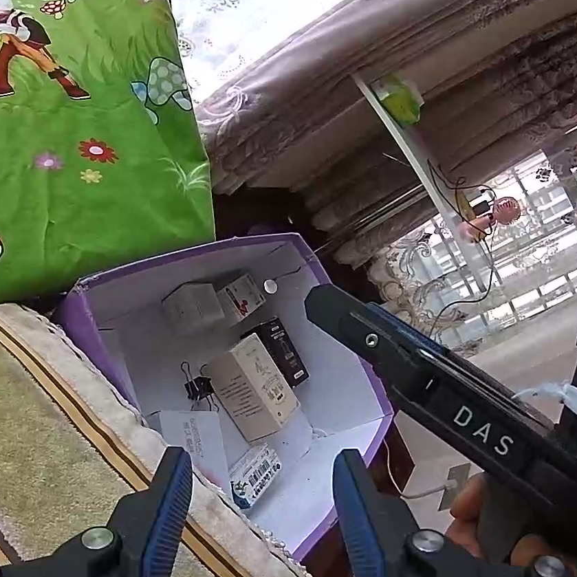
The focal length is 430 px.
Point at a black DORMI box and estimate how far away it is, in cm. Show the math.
Location: (272, 333)
Endpoints: (258, 325), (307, 376)
Size in the image = sqrt((307 - 258)**2 + (376 - 325)**2) = 71 px
Actual size ~ 8.8 cm
Distance = focal length * actual size / size in the image = 430 * 8.8 / 71 = 53.3 cm
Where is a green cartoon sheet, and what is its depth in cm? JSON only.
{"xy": [9, 137], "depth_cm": 24.4}
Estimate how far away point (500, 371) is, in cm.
159.7
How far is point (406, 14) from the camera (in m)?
0.727
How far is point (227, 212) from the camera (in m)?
1.476
